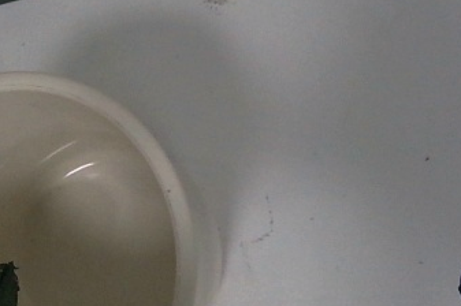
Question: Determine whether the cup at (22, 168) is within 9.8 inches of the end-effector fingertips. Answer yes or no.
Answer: Yes.

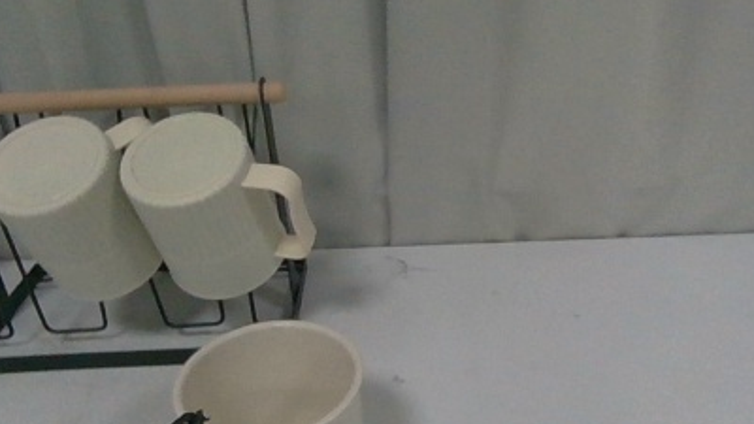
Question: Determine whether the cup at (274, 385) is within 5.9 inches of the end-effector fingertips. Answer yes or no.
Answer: No.

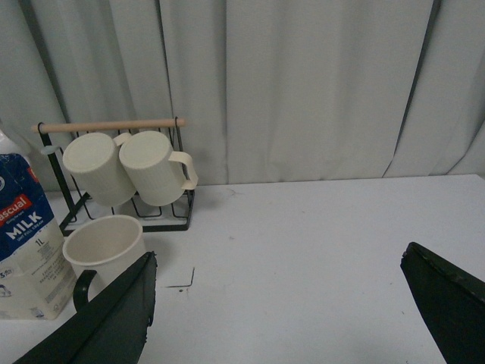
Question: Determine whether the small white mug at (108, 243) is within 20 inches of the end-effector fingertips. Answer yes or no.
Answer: Yes.

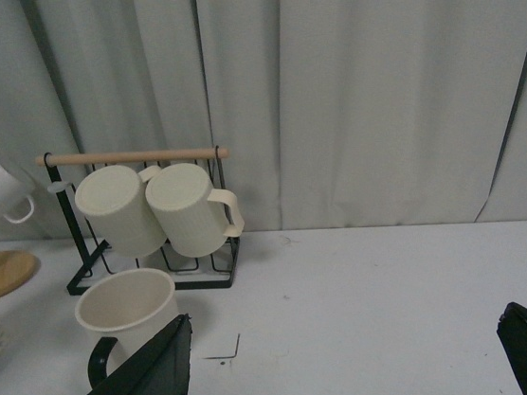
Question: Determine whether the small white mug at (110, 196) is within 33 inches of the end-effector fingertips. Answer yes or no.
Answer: Yes.

